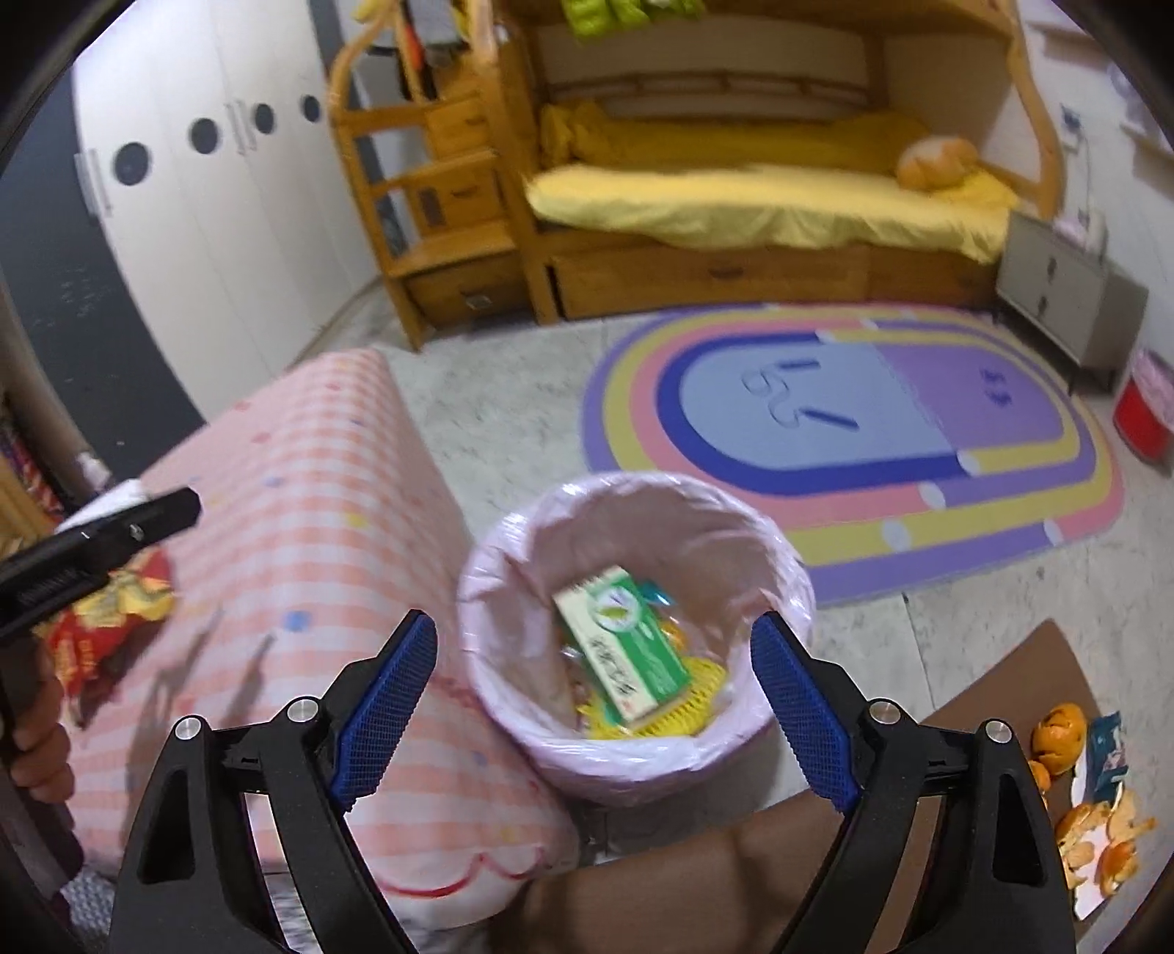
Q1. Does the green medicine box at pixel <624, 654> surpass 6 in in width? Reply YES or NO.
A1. NO

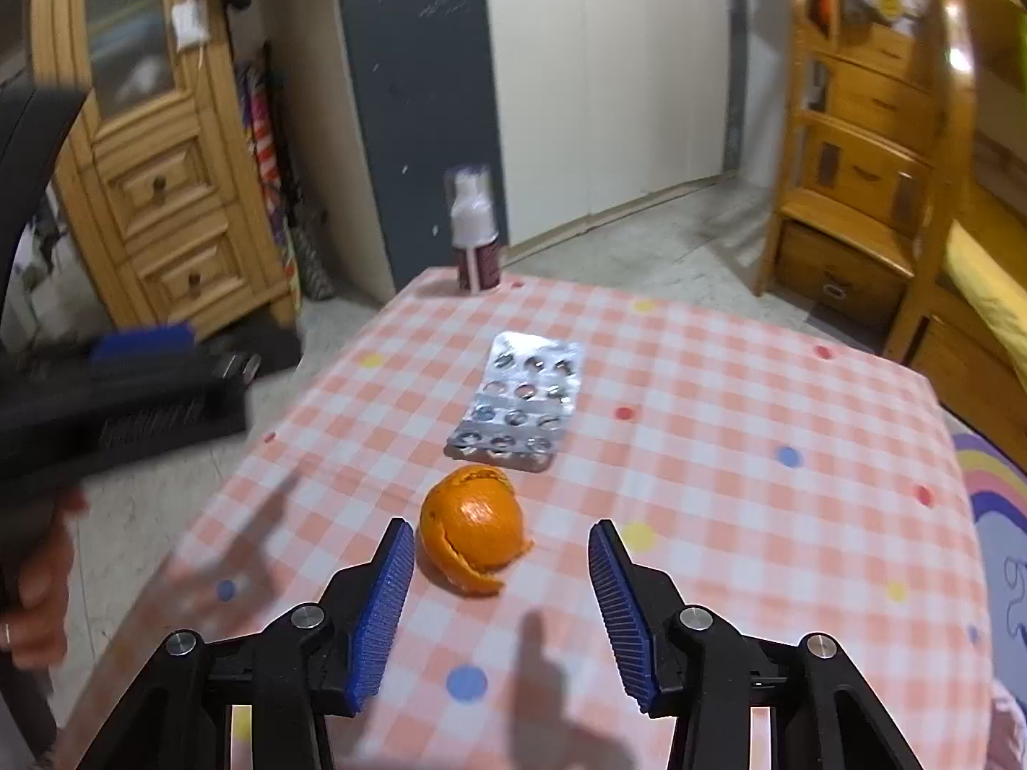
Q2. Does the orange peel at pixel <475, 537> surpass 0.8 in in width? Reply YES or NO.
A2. YES

